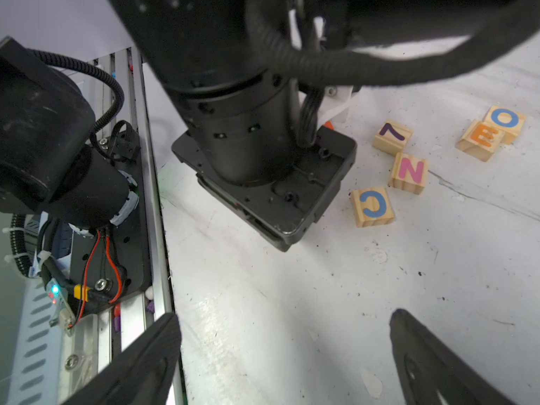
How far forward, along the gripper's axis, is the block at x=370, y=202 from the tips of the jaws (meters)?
0.121

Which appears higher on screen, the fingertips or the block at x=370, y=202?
the block at x=370, y=202

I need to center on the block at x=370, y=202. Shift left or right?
right

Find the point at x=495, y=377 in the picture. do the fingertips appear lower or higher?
higher

